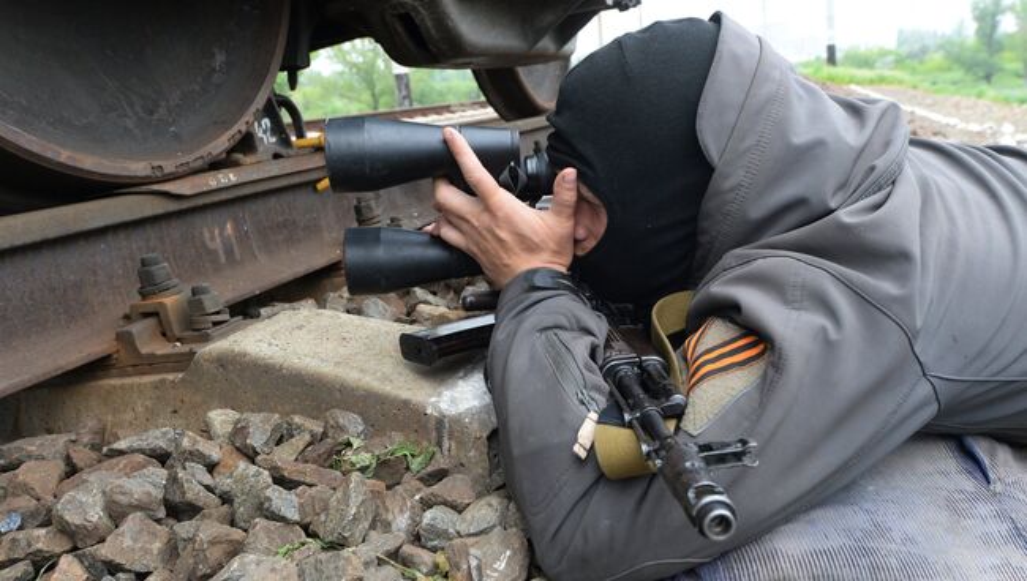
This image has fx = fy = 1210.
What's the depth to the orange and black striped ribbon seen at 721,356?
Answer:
roughly 114.7cm
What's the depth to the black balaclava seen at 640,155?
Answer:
roughly 124.6cm
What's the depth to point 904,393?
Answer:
roughly 112.5cm
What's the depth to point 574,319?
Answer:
roughly 128.8cm
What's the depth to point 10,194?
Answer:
roughly 166.5cm
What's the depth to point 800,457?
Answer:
roughly 110.4cm
